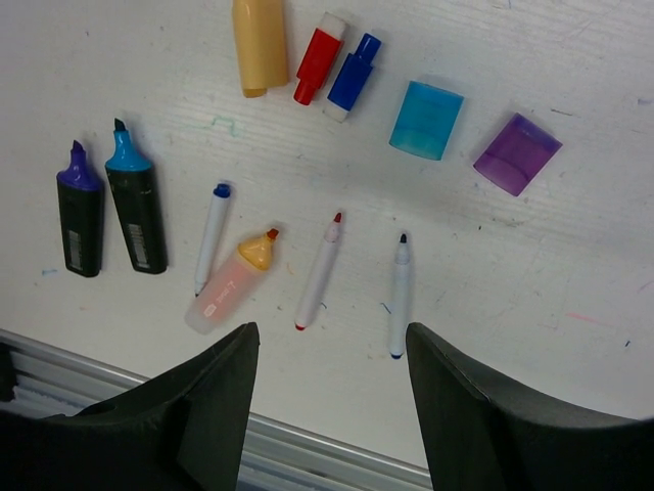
1. What's your best estimate of how long the round black plastic pen barrel at column 130, row 173 is? Give it in centimetres.
9.7 centimeters.
2. How wide does the round black plastic pen barrel at column 130, row 173 measure? Give it in centimetres.
2.6 centimeters.
3. Compute the depth of the round black plastic pen barrel at column 130, row 173 in camera coordinates. Give it in centimetres.
22.8 centimeters.
